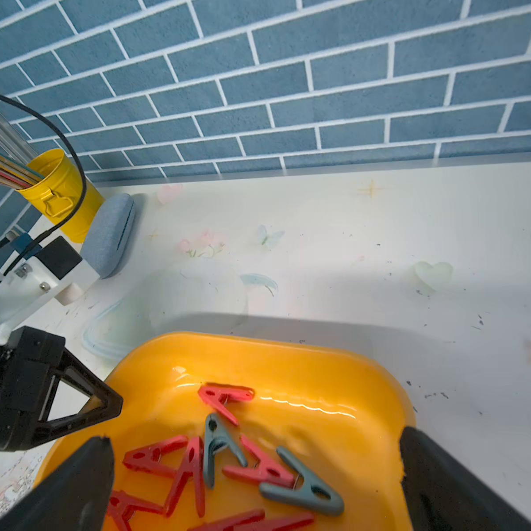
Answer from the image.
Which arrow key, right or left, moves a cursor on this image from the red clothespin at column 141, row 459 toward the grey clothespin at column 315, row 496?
Right

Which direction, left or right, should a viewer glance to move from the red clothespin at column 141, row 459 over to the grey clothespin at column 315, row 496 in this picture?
Right

